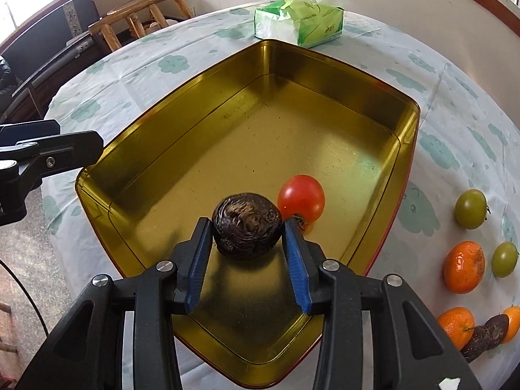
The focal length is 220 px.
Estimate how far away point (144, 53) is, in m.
0.330
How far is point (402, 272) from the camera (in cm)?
11.9
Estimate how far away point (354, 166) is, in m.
0.173
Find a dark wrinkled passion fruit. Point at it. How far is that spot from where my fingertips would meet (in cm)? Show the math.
Where the fingertips would meet: pixel (248, 228), depth ≈ 12.9 cm
Dark wrinkled passion fruit: pixel (247, 222), depth ≈ 10.3 cm
Ahead = object depth - fingertip depth = 10.3 - 12.9 = -2.6 cm
Right of the fingertips ≈ -0.1 cm
Down from the fingertips ≈ -1.1 cm
Distance = sqrt(ahead^2 + right^2 + down^2) = sqrt((-2.6)^2 + (-0.1)^2 + (-1.1)^2) = 2.8 cm
